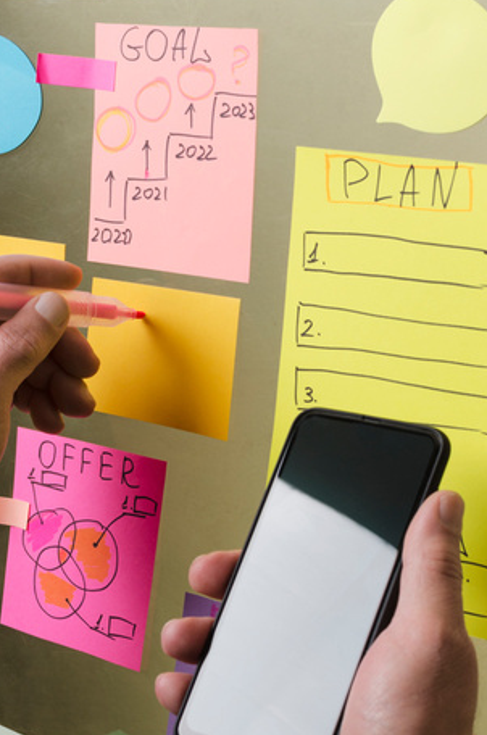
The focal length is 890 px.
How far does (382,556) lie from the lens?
46 centimetres

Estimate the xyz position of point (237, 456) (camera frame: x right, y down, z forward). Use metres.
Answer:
(0.00, 0.06, 0.56)

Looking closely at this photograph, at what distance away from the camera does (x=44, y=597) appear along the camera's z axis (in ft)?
2.11

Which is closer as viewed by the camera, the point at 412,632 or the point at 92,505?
the point at 412,632

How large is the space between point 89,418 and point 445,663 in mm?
305

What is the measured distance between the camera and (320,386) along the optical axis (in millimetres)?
523

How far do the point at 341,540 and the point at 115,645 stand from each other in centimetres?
22

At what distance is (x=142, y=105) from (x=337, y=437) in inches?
9.6

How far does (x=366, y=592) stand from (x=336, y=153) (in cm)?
24

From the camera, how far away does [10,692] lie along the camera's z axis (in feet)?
2.18

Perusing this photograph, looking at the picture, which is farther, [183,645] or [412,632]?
[183,645]

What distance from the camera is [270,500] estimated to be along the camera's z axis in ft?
1.69

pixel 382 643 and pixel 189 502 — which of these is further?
pixel 189 502

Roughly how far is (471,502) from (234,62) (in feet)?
0.94

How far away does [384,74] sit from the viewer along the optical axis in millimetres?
489

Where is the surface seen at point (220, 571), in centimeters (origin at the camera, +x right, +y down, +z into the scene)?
(-1, 13, 54)

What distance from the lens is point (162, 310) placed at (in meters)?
0.58

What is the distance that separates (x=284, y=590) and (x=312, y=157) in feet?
0.80

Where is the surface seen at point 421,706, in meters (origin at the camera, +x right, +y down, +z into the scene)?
(0.08, 0.16, 0.41)

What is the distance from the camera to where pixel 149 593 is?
600 millimetres

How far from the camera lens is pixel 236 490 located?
563 mm
